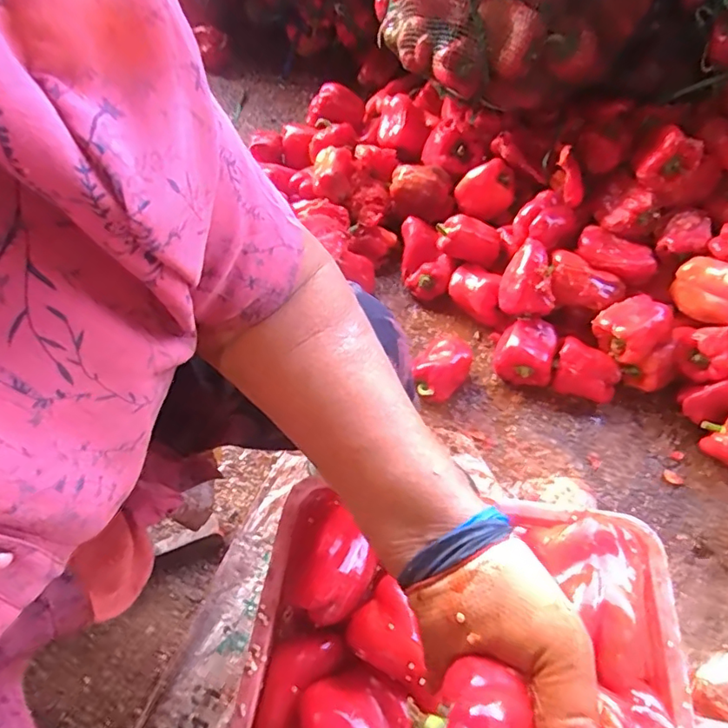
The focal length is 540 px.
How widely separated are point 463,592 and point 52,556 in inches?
7.97

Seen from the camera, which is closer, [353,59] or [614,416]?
[614,416]

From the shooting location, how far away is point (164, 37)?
17.7 centimetres

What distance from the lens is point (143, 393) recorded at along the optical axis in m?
0.270

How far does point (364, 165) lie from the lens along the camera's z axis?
98.8cm

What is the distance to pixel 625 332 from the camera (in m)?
0.793

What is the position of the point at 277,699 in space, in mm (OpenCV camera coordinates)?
(-70, 274, 440)

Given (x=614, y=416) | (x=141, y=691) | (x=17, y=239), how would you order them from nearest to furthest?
(x=17, y=239), (x=141, y=691), (x=614, y=416)

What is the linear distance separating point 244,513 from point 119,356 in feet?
1.982

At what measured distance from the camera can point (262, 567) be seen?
29.58 inches

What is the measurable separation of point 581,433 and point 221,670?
2.018 ft

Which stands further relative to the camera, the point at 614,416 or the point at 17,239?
the point at 614,416

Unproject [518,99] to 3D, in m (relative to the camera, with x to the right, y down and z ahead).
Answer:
(0.246, -0.421, 0.860)

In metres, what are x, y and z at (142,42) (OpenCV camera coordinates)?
(-0.071, -0.103, 0.173)

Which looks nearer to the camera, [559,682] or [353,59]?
[559,682]

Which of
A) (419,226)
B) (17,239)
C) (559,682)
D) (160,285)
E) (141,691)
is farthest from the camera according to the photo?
(419,226)

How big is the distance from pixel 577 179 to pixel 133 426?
863 millimetres

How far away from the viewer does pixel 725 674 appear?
631 mm

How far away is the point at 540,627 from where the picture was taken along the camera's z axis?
25.5cm

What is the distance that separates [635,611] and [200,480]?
401 mm

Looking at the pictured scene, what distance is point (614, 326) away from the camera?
2.643 ft

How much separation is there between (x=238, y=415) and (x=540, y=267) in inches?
23.70

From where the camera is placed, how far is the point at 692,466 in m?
0.819
